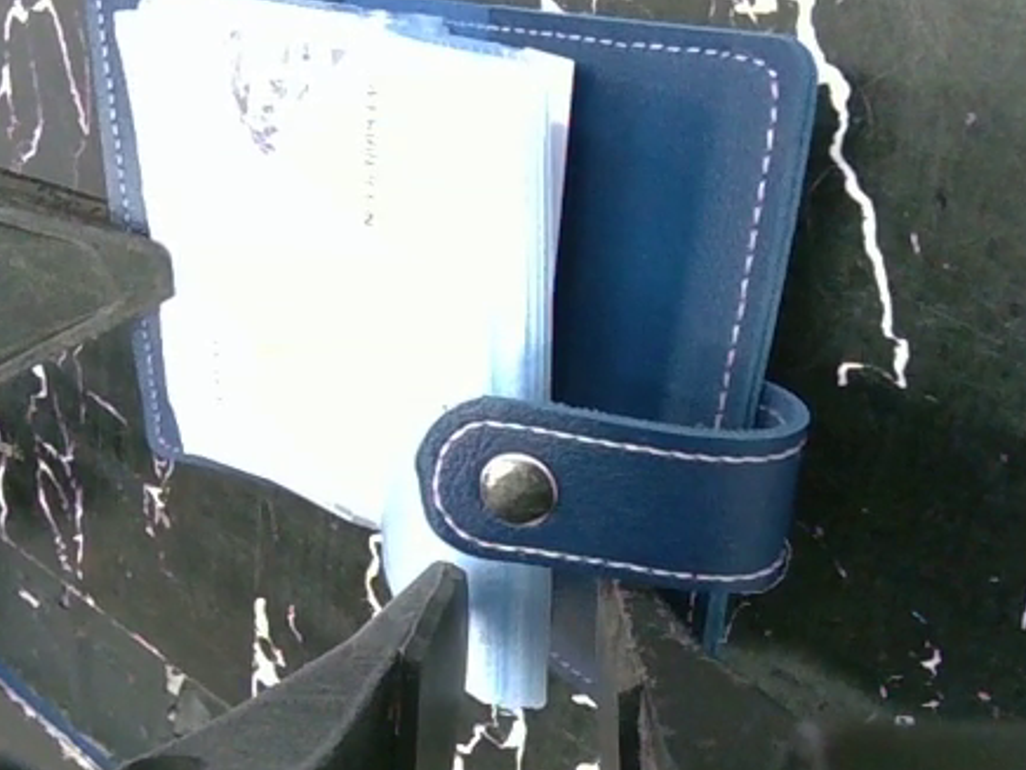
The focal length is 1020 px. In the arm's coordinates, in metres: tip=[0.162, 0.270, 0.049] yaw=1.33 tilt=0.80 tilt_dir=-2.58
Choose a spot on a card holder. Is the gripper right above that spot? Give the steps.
Card holder: at (662, 446)
Going straight down, the gripper lands at: (524, 583)
Error right in the image ~ 0.025 m
Error up in the image ~ 0.028 m
Image right, in the arm's axes = (cos(yaw), sin(yaw)) = (cos(1.33), sin(1.33)) = (0.238, 0.971)
Image up, in the arm's axes = (-sin(yaw), cos(yaw)) = (-0.971, 0.238)
Move = error right * image right + error up * image up = 0.025 * (0.238, 0.971) + 0.028 * (-0.971, 0.238) = (-0.021, 0.031) m
Target = tip + move = (0.162, 0.270) + (-0.021, 0.031) = (0.141, 0.301) m
Length of the move = sqrt((-0.021)**2 + 0.031**2) = 0.037 m
Lined up (within 0.02 m)? 0.037 >= 0.02, so no
